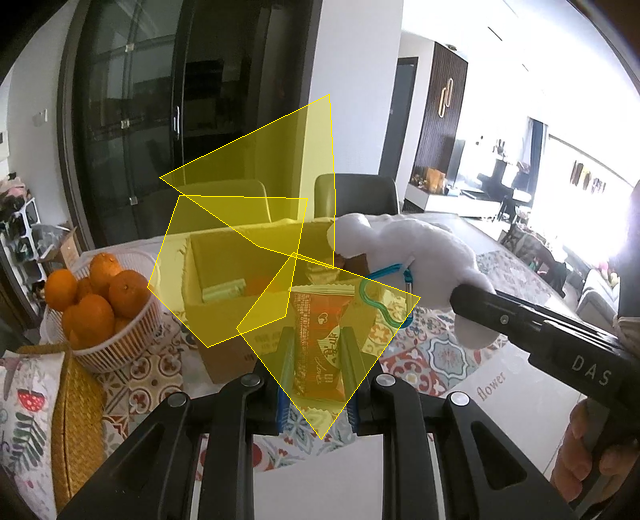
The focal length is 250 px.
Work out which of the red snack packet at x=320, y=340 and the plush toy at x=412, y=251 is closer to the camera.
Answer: The red snack packet.
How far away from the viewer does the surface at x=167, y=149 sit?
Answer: 44.1 inches.
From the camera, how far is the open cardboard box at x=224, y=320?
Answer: 8.9 inches.
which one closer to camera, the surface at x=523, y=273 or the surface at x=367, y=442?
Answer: The surface at x=367, y=442.
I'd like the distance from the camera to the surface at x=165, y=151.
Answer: 44.1 inches.
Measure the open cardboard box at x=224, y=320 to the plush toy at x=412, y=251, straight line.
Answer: 7.1 inches.
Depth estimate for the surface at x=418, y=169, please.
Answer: 105.6 inches.
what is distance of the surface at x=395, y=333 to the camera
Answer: 16.0 inches.
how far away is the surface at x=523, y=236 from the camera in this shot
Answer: 32.7 inches.
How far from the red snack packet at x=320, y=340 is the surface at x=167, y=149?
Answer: 60.5 inches.
